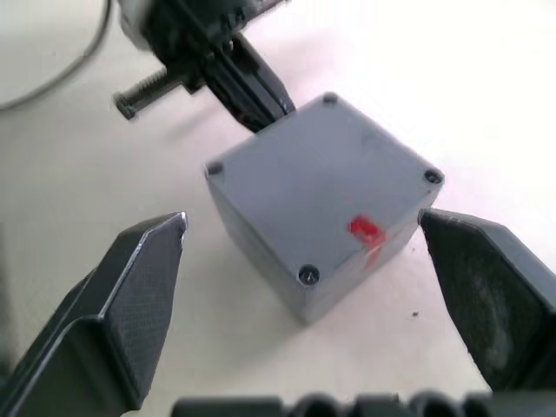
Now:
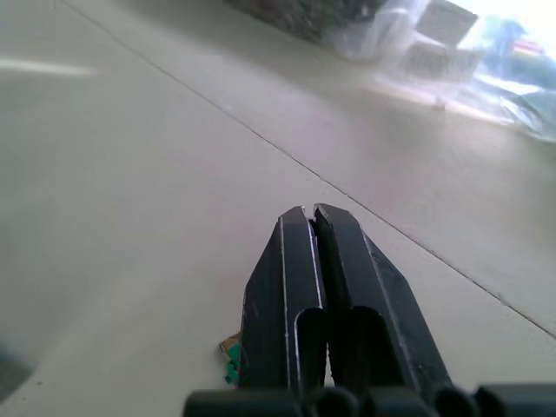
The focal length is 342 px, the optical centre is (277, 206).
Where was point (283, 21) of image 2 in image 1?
out of view
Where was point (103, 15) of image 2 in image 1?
out of view
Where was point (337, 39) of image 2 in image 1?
out of view
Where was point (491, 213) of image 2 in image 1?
out of view
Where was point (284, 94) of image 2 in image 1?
out of view
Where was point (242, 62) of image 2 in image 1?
out of view
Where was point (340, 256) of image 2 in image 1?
on the gripper
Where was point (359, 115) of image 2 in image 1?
out of view
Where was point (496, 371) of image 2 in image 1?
out of view
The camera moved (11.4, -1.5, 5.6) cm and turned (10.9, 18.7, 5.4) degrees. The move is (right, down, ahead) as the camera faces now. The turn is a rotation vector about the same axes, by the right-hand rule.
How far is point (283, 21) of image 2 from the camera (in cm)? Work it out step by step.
Same point in image 1: out of view, so can't triangulate
Depth by eye ≈ 38.2 cm
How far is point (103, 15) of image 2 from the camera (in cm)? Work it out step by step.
Same point in image 1: out of view, so can't triangulate
Depth by eye ≈ 37.5 cm
